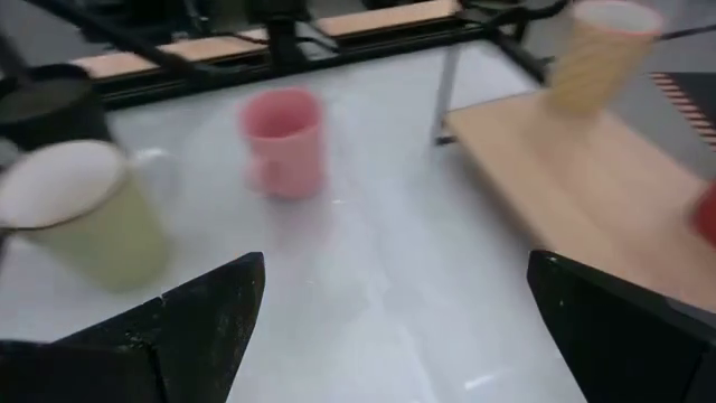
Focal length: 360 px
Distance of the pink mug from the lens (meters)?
0.340 metres
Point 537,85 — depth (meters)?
0.556 metres
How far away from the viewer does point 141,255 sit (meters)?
0.327 metres
